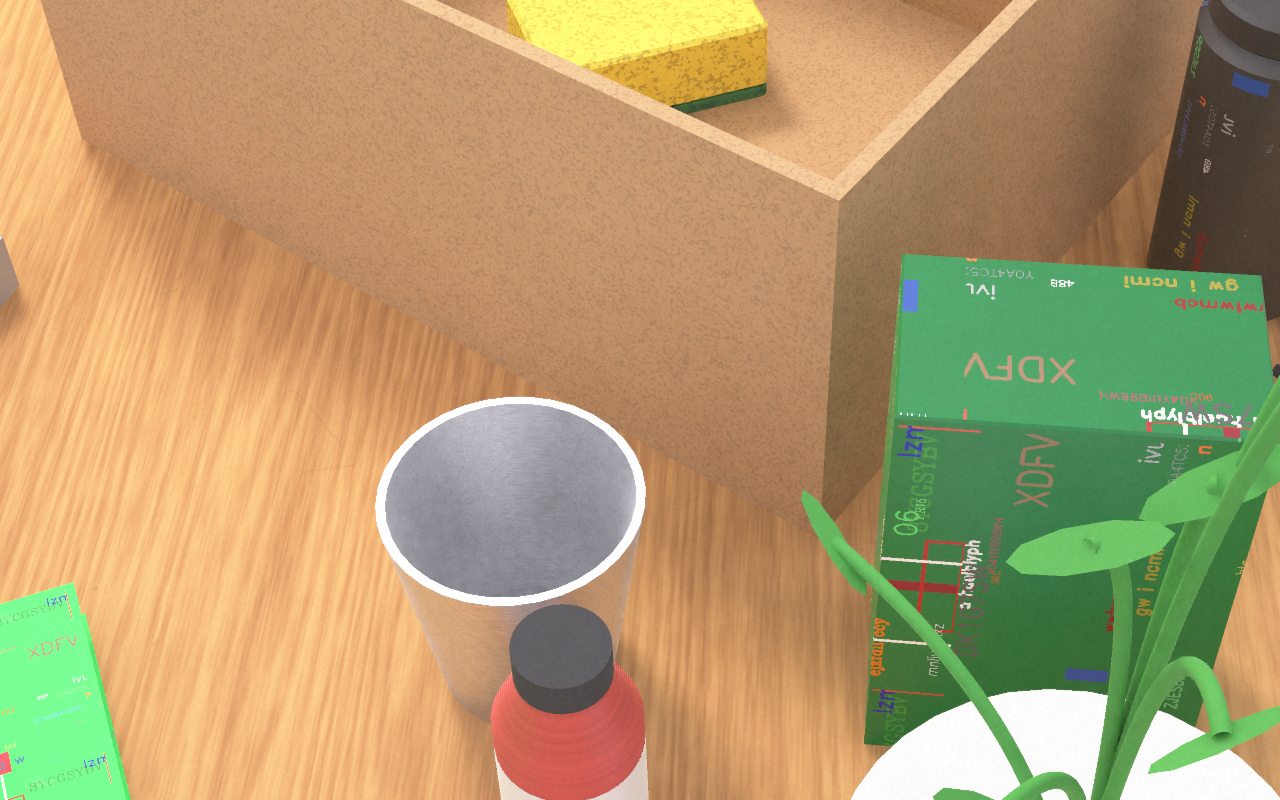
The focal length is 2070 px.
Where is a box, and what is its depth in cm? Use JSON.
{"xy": [1045, 450], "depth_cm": 59.1}
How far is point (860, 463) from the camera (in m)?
0.78
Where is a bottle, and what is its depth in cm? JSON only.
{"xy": [568, 713], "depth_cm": 60.1}
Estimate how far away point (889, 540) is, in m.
0.63
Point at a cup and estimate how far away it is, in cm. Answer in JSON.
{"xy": [508, 529], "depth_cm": 73.9}
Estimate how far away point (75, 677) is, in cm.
71.8
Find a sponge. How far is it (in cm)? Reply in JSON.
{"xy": [656, 45], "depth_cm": 90.7}
